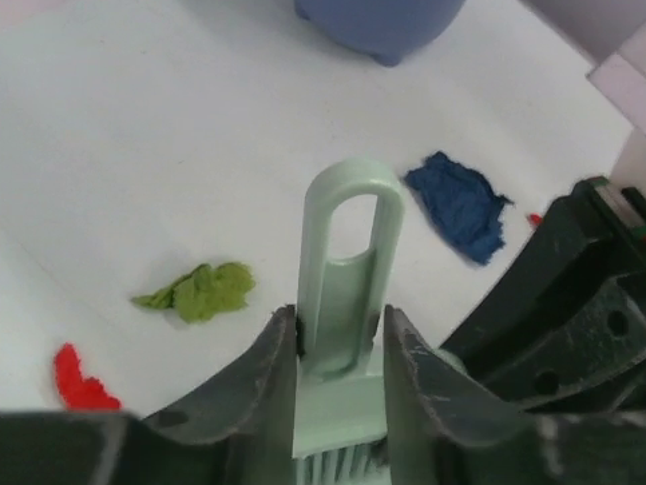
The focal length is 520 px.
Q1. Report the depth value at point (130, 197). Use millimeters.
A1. ~499 mm

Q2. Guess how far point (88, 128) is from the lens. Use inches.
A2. ~20.5 in

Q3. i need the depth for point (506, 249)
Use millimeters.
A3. ~543 mm

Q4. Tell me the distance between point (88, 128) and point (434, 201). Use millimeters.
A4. ~353 mm

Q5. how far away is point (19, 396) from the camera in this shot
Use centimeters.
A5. ~41.7 cm

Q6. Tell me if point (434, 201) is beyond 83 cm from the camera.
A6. no

